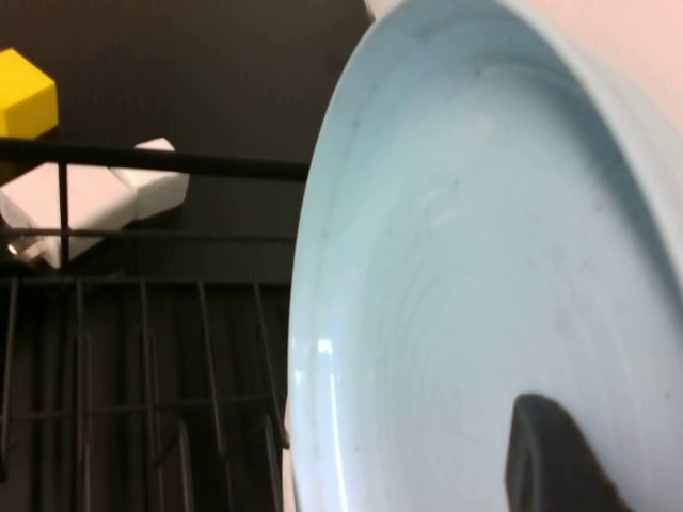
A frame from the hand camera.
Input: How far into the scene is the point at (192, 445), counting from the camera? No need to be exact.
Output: about 0.32 m
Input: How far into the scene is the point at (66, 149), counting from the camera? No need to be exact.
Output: about 0.26 m
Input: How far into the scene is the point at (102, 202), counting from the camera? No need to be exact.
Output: about 0.36 m
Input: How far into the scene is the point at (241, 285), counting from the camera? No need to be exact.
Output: about 0.38 m
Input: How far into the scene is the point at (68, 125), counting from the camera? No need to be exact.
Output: about 0.41 m
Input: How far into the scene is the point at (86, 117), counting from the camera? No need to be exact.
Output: about 0.42 m
